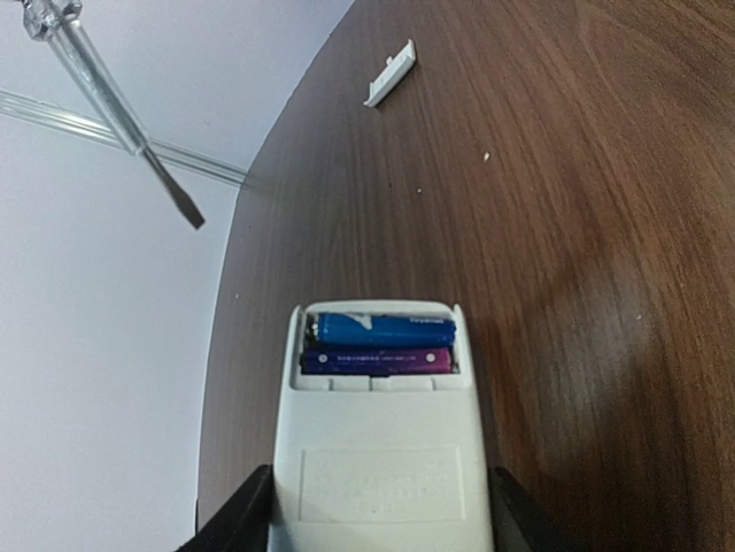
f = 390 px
From the viewpoint of this photo, the remote control at (385, 460) is 3.4 inches away.
The photo places the surface at (392, 232) at a depth of 7.5 inches.
Along the camera's viewing axis, the surface at (590, 259) is 3.8 inches out.
The surface at (230, 435) is farther from the camera than the surface at (542, 150) by 9.3 inches.
The scene depth at the surface at (479, 375) is 4.8 inches.
Looking through the camera, the surface at (221, 71) is about 21.8 inches away.
